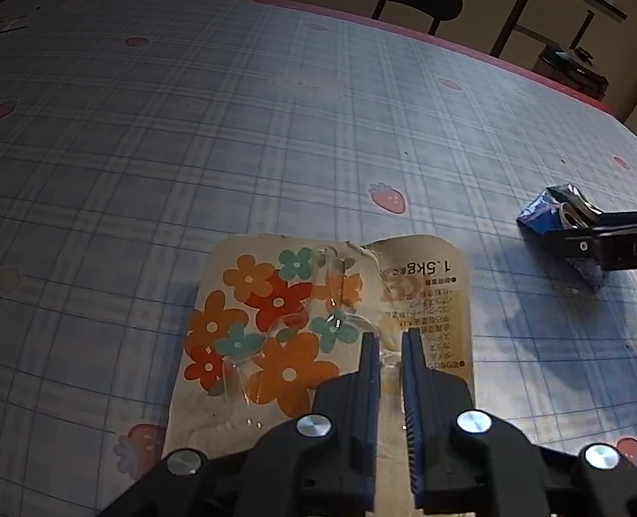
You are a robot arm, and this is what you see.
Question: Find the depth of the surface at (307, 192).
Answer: about 0.260 m

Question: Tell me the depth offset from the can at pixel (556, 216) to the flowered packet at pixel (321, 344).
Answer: about -0.111 m

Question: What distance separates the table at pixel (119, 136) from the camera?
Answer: about 0.257 m

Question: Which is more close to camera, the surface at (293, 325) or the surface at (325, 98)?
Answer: the surface at (293, 325)

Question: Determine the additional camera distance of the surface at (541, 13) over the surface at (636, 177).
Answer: about 0.787 m

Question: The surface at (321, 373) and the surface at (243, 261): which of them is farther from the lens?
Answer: the surface at (243, 261)

